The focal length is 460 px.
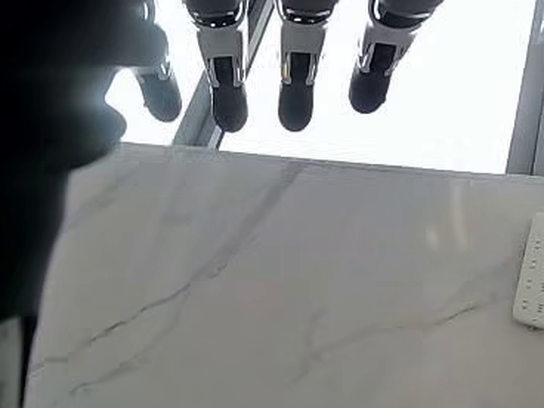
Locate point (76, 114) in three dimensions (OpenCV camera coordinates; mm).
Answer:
(-26, -12, 62)

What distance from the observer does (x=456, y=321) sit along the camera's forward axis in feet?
2.936

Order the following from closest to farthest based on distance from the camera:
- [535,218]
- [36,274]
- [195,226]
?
[36,274] < [535,218] < [195,226]

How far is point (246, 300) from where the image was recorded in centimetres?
105.0

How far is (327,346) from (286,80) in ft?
2.824

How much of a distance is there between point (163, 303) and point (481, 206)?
0.737 meters

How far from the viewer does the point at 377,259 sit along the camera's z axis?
3.236 ft

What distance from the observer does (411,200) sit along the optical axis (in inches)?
39.68

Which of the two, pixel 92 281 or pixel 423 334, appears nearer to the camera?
pixel 423 334

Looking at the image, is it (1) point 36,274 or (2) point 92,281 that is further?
(2) point 92,281

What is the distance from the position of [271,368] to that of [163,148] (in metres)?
0.667

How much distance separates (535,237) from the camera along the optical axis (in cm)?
88.2

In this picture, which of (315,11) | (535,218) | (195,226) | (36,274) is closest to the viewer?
(36,274)

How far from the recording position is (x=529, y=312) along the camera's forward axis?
85.7 centimetres

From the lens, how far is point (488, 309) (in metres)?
0.883

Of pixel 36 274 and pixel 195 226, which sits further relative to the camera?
pixel 195 226

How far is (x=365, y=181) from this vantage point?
41.72 inches

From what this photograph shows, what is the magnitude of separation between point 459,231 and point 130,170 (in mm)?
868

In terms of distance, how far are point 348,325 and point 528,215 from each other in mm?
404

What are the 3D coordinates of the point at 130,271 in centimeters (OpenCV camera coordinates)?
(-35.9, 17.2, 118.8)

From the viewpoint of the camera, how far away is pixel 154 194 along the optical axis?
1.254m

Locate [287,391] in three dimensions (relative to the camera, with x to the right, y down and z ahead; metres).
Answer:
(0.031, 0.373, 0.950)

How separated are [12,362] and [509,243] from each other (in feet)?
3.210
